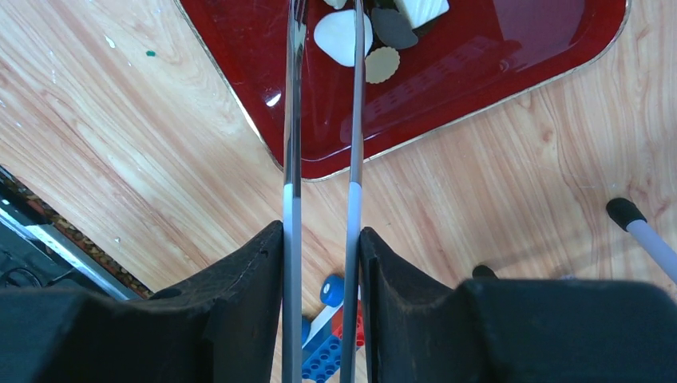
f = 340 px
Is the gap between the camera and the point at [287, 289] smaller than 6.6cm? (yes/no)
no
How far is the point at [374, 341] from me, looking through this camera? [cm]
about 9.2cm
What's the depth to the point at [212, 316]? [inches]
about 2.5in
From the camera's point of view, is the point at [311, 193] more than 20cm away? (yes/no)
yes
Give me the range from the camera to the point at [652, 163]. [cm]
about 27.6cm
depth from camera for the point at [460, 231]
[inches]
about 11.9in
